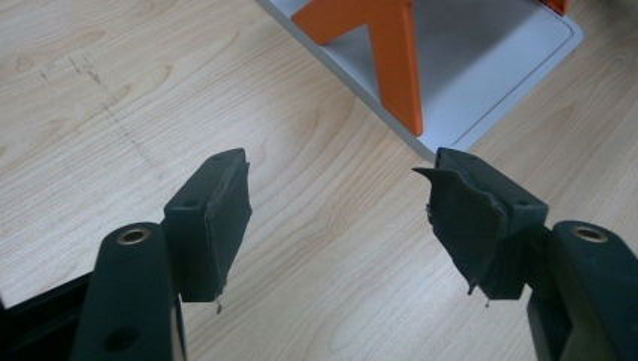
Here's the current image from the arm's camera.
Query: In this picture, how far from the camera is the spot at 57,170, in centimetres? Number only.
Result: 20.3
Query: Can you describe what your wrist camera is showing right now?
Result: My two dark gripper fingers are open above a light wood-grain surface, and their pads look worn and torn. Beyond them, near the top of the view, is a pale grey flat base with an orange angled structure on it. Nothing is held between my fingers.
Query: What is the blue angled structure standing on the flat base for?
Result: I can't tell what it's for, but the angled structure is orange, not blue.
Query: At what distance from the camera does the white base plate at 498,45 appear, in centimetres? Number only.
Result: 30.1
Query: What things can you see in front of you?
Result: I can see my two dark gripper fingers, a wood-grain surface, a pale grey base and orange parts on it.
